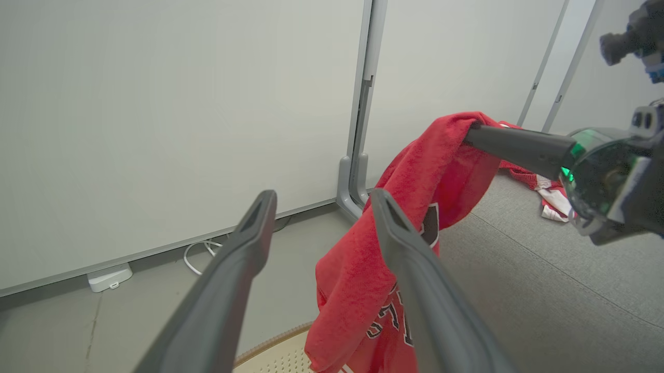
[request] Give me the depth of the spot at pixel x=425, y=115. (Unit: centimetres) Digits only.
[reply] 96.8
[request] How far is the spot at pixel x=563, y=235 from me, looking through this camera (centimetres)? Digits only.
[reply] 36.5
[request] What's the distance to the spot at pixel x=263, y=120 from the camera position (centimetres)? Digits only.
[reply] 65.4
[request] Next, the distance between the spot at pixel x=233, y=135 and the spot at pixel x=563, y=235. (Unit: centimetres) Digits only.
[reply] 67.4
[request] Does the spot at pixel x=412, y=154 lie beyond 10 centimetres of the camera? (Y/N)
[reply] Y
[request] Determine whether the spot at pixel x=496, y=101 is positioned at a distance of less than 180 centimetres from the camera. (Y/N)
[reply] Y
